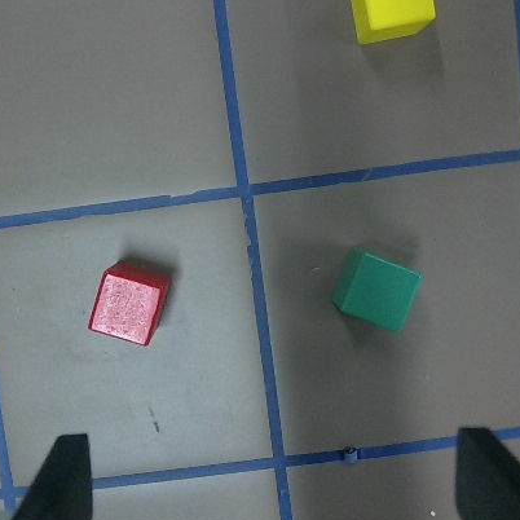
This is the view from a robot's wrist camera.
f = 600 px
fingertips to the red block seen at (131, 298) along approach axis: 30.1 centimeters
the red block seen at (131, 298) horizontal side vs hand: Left
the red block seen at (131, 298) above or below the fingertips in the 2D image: Above
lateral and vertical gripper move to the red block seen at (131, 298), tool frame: Left by 8.5 centimeters / down by 3.0 centimeters
